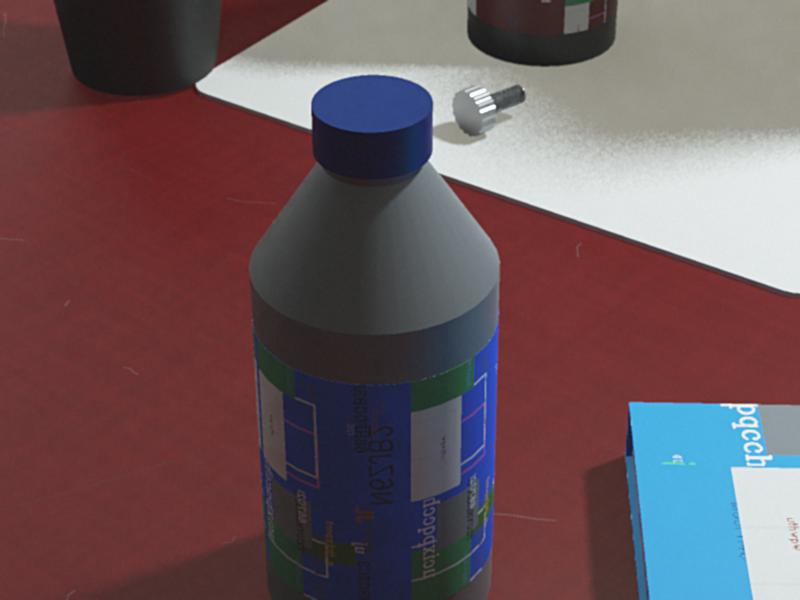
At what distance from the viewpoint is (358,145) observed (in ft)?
1.530

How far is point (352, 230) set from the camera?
1.560 feet

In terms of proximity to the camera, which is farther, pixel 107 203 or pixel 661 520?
pixel 107 203

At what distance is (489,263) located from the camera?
19.50 inches

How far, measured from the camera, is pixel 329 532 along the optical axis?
0.514 m

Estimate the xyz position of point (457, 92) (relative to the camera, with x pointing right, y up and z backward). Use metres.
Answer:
(0.023, 0.082, -0.770)

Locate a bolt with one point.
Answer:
[483, 107]

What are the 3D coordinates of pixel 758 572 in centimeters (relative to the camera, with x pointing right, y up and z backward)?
(9.8, -7.4, -53.0)

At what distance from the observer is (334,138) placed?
468mm

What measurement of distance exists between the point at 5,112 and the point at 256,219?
0.137 m

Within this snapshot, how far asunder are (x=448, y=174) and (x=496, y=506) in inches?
7.70

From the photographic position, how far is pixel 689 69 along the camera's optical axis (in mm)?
820

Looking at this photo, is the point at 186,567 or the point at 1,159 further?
the point at 1,159

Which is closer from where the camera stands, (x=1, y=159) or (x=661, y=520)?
(x=661, y=520)

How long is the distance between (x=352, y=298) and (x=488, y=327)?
4.1 cm

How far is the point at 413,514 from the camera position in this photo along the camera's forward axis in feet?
1.671

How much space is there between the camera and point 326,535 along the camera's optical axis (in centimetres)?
51.5

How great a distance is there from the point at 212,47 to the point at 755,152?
228 millimetres
